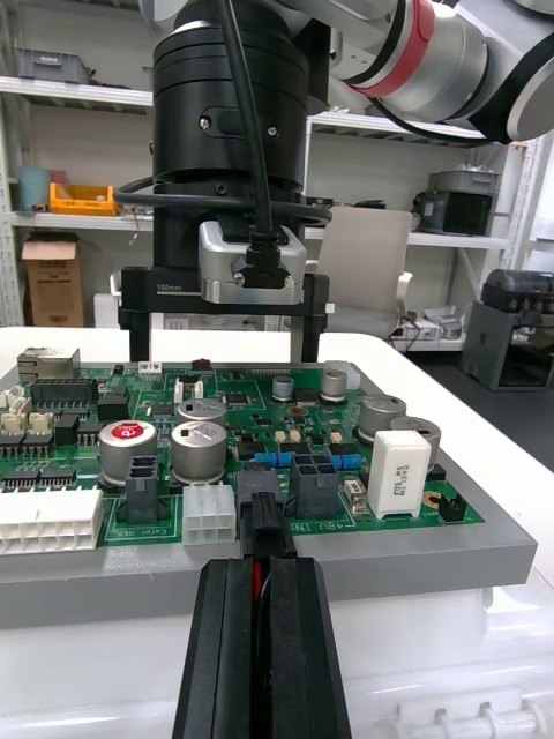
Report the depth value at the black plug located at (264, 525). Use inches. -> 4.6 inches
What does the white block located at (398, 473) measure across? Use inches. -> 0.7 inches
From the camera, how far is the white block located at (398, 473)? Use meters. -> 0.136 meters
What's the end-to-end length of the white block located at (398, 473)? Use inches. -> 1.0 inches
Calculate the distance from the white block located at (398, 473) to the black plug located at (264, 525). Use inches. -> 1.8 inches
